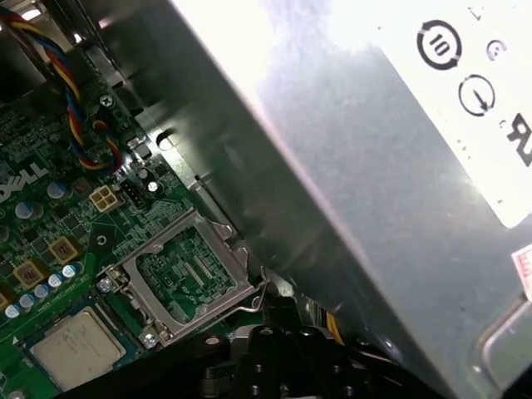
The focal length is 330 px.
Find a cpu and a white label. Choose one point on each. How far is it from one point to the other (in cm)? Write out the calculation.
Cpu: pixel (79, 348), depth ≈ 15.7 cm
White label: pixel (499, 107), depth ≈ 4.4 cm
Gap in the image plane ≈ 14.6 cm
Depth gap = 15.7 - 4.4 = 11.3 cm
Straight-line distance = √(gap in the image plane² + depth gap²) = √(14.6² + 11.3²) = 18.5 cm
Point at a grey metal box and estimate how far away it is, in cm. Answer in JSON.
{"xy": [374, 167], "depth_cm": 4.0}
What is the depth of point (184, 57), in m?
0.048
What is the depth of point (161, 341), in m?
0.167
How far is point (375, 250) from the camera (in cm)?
4.0
